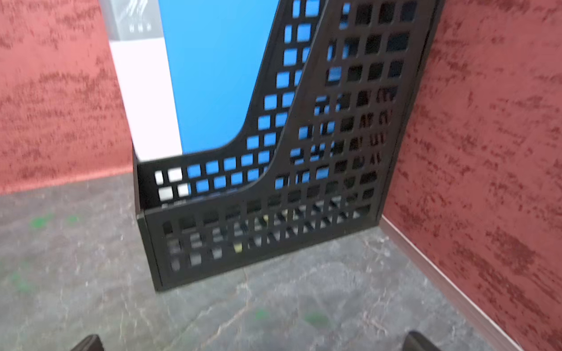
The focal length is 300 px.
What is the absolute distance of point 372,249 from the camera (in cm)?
33.4

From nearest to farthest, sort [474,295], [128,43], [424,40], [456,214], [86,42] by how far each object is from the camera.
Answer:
[128,43] < [424,40] < [474,295] < [456,214] < [86,42]

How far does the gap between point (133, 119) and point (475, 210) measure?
349mm

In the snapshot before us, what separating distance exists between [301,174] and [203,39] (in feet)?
0.485

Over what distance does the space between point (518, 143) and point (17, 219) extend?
1.790 ft

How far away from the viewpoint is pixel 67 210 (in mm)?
365

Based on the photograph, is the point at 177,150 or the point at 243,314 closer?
the point at 243,314

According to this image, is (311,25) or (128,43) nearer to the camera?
(128,43)

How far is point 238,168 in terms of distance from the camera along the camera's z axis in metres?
0.338

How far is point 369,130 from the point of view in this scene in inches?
11.66

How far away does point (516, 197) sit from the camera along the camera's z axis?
11.40 inches

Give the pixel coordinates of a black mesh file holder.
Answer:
(268,216)

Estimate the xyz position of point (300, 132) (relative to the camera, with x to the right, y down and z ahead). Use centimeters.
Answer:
(1.5, -3.4, 26.5)

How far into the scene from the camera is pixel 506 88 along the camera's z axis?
0.933 feet

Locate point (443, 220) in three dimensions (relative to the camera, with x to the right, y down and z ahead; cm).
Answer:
(17.7, 4.7, 35.3)

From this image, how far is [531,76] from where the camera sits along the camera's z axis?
26.7cm

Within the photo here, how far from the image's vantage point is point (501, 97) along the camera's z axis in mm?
288

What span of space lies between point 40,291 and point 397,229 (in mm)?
383
